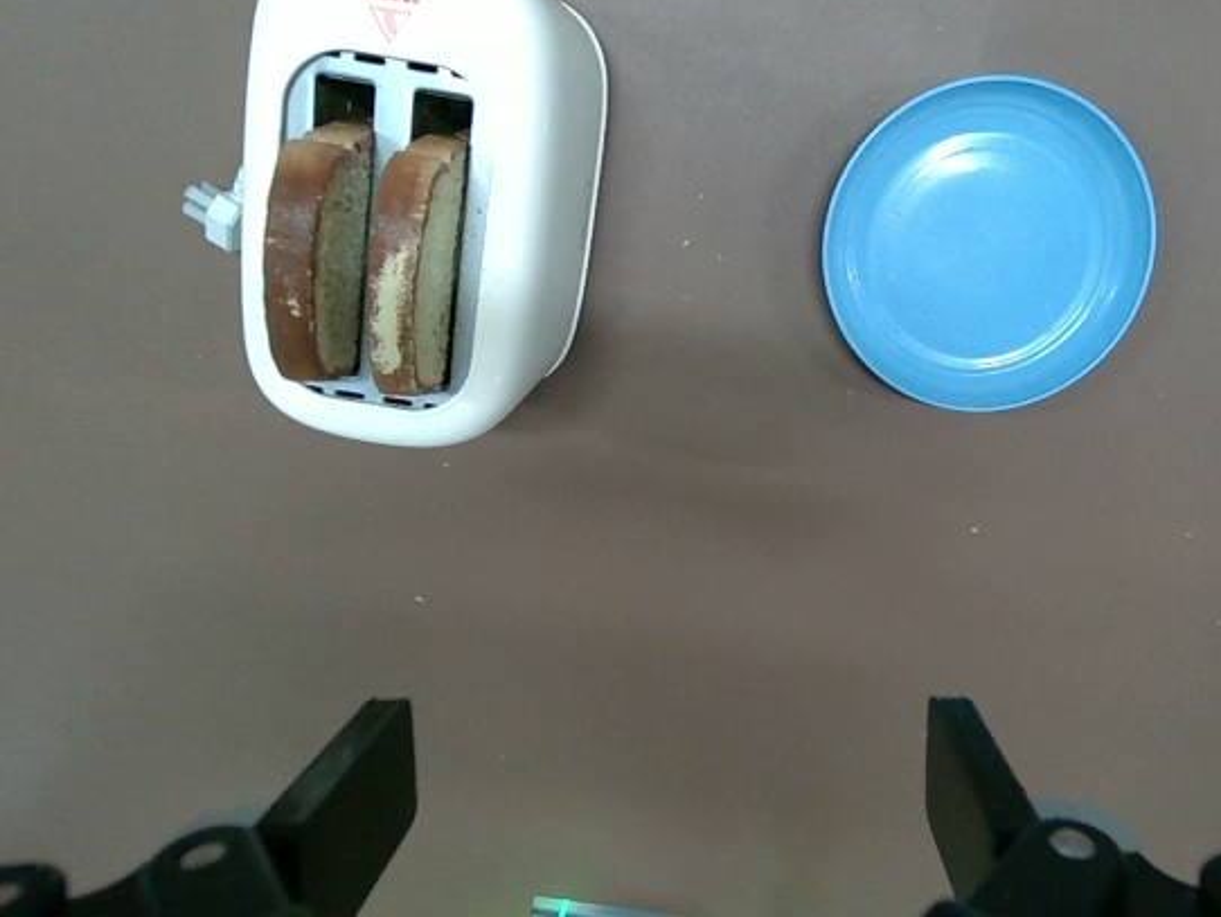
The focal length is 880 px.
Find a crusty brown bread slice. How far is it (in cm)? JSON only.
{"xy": [323, 167], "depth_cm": 33.1}
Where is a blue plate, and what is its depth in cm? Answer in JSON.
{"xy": [987, 246], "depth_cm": 53.1}
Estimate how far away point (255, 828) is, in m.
0.117
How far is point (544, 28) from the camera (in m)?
0.368
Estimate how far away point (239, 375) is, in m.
0.558
